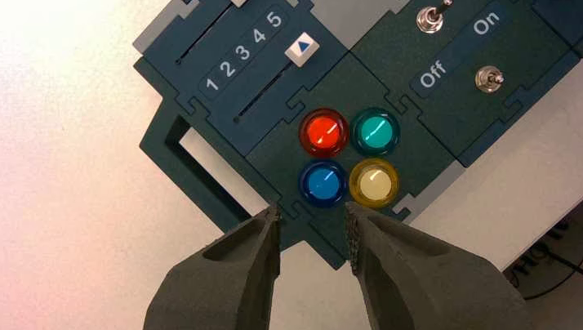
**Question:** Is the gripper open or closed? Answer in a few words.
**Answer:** It is open.

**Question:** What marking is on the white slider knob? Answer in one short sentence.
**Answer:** It has a blue triangle on it.

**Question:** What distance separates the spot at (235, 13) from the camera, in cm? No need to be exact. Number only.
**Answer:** 23

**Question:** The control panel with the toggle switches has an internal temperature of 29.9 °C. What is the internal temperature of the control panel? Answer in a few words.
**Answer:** 29.9 °C

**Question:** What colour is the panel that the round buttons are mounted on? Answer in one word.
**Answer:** Green

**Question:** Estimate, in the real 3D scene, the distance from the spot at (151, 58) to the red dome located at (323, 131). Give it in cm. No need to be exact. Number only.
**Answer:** 13

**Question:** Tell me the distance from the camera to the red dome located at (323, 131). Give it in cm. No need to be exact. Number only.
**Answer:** 23

